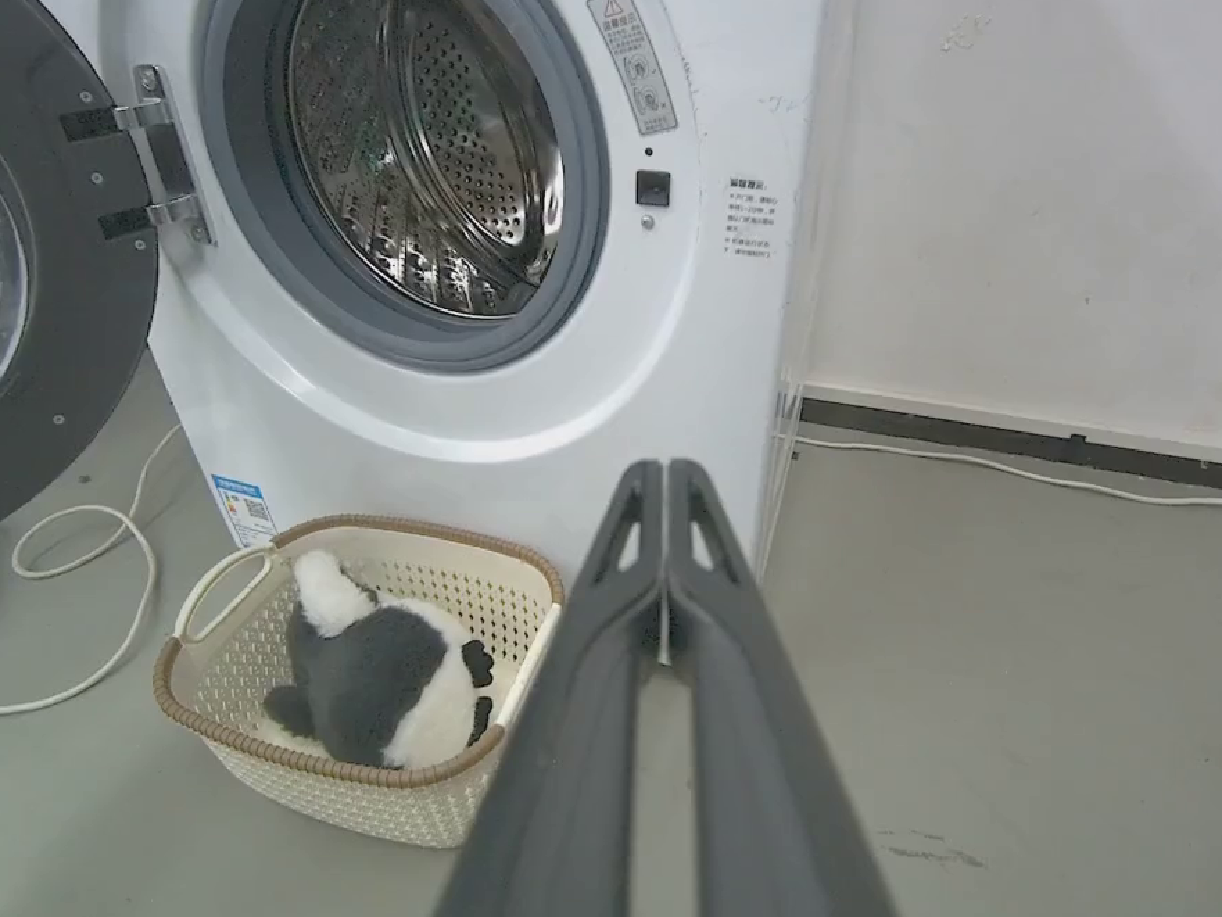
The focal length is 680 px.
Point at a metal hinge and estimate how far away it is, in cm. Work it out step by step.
Position in the image: (143, 118)
Endpoints: (133, 76), (177, 225)
Size in pixels = √((177 - 133)² + (225 - 76)²) = 155 px
Actual size ≈ 11.5 cm
Distance = focal length · actual size / size in pixels = 680 · 11.5 / 155 = 50.5 cm
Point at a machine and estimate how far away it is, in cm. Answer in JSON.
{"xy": [420, 178], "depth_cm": 80.1}
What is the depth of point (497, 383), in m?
0.565
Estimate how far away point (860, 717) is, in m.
0.658
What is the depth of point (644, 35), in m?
0.393
